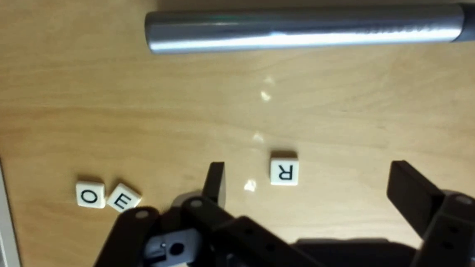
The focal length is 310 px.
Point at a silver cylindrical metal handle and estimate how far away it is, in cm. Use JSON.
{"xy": [181, 32], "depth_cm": 15.5}
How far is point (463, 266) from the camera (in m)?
0.075
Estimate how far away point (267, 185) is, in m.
0.209
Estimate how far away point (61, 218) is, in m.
0.224
